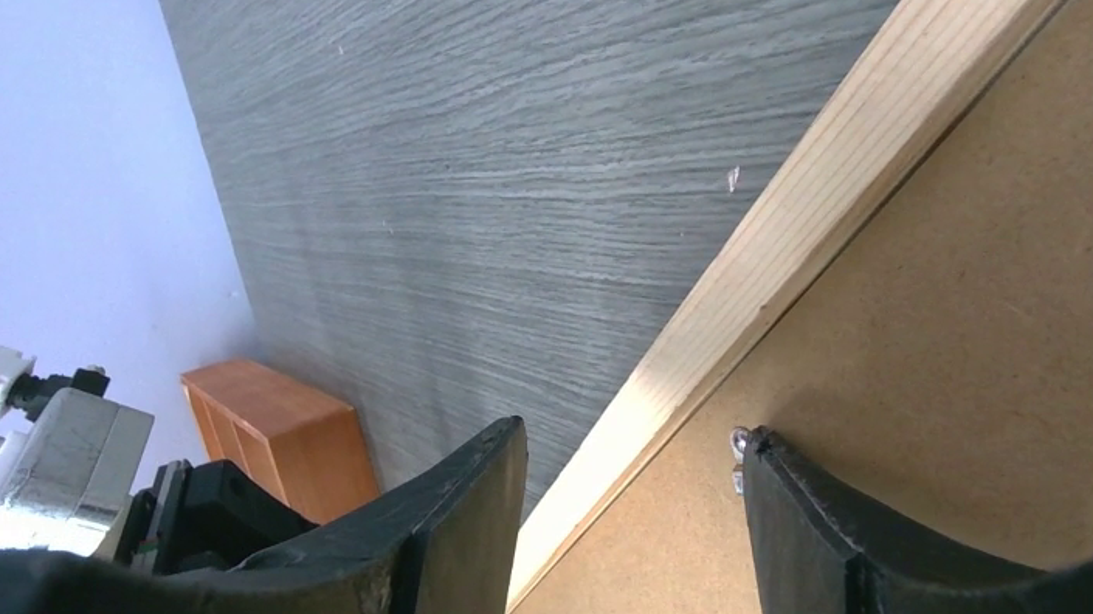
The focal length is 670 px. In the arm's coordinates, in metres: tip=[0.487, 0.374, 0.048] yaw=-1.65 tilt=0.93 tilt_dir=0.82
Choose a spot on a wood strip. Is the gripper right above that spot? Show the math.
Wood strip: pixel (957, 28)
Going straight down, the gripper lands at: (682, 418)
Error right in the image ≈ 0.055 m
Error up in the image ≈ 0.080 m
Image right, in the arm's axes = (cos(yaw), sin(yaw)) = (cos(-1.65), sin(-1.65)) = (-0.079, -0.997)
Image up, in the arm's axes = (-sin(yaw), cos(yaw)) = (0.997, -0.079)
Move = error right * image right + error up * image up = 0.055 * (-0.079, -0.997) + 0.080 * (0.997, -0.079) = (0.075, -0.061) m
Target = tip + move = (0.487, 0.374) + (0.075, -0.061) = (0.562, 0.313) m
Length of the move = sqrt(0.075^2 + (-0.061)^2) = 0.097 m
Lined up (within 0.02 m)? 0.097 >= 0.02, so no
